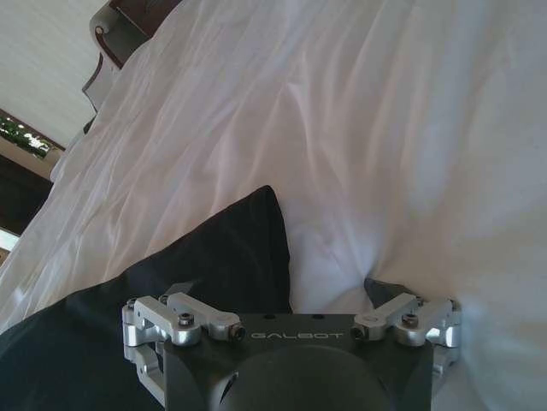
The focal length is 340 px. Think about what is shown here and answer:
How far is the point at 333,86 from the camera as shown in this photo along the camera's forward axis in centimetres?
25.7

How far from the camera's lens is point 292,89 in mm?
312

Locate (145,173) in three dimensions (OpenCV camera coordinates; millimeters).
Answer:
(-173, -49, 467)

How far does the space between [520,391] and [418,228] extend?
0.073 meters

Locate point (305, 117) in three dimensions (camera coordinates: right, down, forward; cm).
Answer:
(2.9, -7.4, 27.1)

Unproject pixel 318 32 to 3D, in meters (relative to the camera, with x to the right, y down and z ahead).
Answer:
(0.048, -0.173, 0.329)

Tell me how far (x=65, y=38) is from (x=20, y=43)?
0.449m

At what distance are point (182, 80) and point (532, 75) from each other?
0.541m

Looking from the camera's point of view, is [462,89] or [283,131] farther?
[283,131]

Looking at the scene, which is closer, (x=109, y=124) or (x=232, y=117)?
(x=232, y=117)

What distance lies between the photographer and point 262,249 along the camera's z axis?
234 millimetres

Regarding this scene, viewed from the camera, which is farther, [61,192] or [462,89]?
[61,192]

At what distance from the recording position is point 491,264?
0.132m

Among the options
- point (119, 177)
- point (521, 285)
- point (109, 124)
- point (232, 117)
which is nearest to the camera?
point (521, 285)

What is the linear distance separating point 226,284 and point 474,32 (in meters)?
0.219

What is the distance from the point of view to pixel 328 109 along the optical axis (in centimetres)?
25.0

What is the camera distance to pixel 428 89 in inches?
7.46

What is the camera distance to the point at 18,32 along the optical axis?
3210 millimetres

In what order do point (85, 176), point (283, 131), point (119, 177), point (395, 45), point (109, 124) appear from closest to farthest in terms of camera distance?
1. point (395, 45)
2. point (283, 131)
3. point (119, 177)
4. point (85, 176)
5. point (109, 124)

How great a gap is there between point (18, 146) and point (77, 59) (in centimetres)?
214.8

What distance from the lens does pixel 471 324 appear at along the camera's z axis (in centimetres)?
12.9

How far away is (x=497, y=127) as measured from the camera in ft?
0.511

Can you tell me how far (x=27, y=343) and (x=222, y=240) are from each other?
31.8cm
